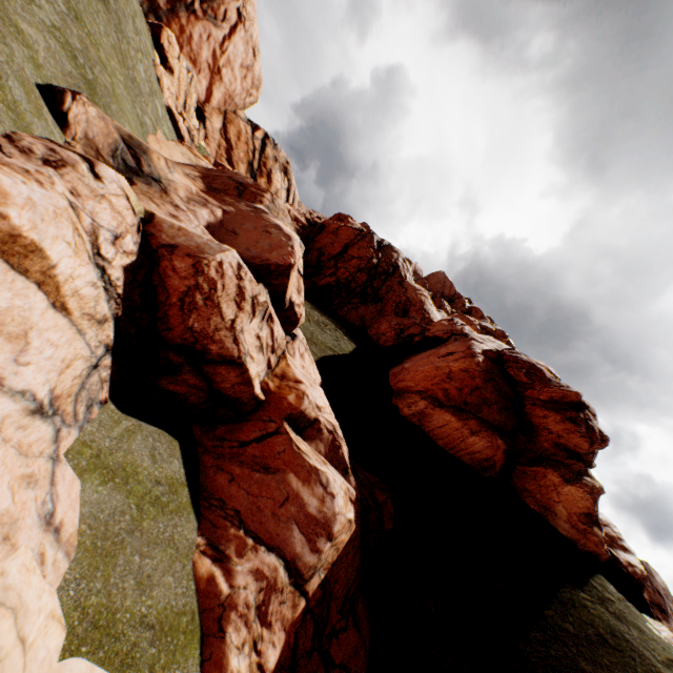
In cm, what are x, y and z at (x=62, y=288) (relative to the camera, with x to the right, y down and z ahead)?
(-567, -99, 696)

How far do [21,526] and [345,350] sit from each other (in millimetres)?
21597

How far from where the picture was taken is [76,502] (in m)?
6.77

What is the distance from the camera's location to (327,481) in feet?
37.8

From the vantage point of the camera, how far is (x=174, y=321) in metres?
10.0

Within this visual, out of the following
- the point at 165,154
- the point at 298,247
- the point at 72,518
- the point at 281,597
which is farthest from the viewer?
the point at 165,154

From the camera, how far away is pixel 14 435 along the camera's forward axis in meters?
5.88

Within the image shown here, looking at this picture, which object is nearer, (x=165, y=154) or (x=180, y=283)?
(x=180, y=283)

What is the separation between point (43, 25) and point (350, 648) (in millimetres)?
22196

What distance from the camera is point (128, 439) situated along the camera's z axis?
29.1 ft

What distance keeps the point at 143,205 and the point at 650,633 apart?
81.1ft

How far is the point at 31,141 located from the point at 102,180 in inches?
59.6

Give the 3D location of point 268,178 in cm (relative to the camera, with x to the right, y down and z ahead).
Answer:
(-1136, -2650, 5634)

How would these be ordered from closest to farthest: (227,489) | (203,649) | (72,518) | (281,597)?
(72,518) < (203,649) < (281,597) < (227,489)

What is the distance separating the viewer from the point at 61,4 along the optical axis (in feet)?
41.4

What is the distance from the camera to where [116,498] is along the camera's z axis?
7.66 metres

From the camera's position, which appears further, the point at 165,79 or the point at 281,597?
the point at 165,79

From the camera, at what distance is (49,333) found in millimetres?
6754

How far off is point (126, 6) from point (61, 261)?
22.9m

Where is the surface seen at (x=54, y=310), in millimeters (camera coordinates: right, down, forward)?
(-5716, -522, 6812)

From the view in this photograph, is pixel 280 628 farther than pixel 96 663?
Yes

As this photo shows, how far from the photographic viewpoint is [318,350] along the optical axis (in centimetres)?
2359

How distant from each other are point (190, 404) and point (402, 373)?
55.1ft
